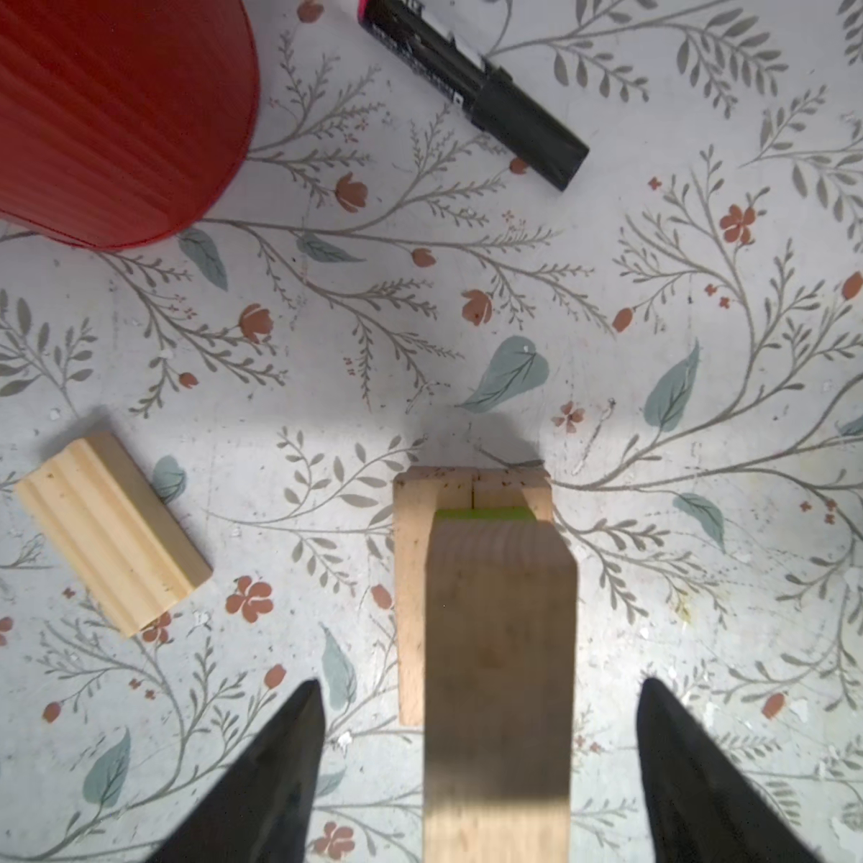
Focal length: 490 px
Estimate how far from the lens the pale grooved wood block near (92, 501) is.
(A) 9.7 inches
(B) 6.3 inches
B
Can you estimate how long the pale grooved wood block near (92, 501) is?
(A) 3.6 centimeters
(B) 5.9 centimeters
B
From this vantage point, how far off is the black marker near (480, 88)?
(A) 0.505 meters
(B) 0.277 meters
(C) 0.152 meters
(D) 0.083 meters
C
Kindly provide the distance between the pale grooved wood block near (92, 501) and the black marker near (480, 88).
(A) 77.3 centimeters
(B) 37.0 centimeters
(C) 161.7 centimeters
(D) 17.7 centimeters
D
